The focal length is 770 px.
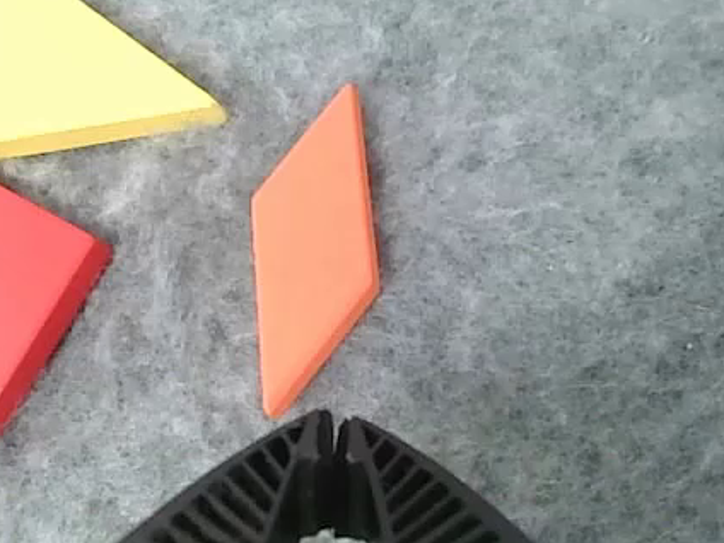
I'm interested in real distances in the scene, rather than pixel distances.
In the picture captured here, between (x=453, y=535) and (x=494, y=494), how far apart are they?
51mm

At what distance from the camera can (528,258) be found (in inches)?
6.41

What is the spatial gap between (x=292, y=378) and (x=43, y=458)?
0.062 meters

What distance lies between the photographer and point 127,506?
16.6cm

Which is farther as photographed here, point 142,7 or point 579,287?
point 142,7

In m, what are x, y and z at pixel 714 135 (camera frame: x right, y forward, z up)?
(0.074, 0.162, 0.029)

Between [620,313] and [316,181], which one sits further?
[316,181]

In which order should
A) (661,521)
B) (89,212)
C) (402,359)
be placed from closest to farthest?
(661,521) < (402,359) < (89,212)

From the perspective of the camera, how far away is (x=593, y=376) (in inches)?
5.95

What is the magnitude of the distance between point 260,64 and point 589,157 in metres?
0.084

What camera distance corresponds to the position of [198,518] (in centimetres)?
9.8

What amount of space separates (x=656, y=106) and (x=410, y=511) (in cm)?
10.9

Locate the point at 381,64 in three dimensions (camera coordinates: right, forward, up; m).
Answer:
(0.005, 0.187, 0.050)

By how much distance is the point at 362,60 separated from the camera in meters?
0.189

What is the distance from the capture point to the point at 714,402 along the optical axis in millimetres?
144

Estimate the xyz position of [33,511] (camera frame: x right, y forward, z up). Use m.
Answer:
(-0.072, 0.170, -0.053)

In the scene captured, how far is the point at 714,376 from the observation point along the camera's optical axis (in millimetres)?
146

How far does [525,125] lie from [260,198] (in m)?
0.062

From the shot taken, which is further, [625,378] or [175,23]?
[175,23]

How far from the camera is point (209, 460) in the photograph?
6.48 inches

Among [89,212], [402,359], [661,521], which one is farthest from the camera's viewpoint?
[89,212]

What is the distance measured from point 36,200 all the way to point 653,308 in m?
0.149

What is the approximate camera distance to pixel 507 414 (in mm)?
153
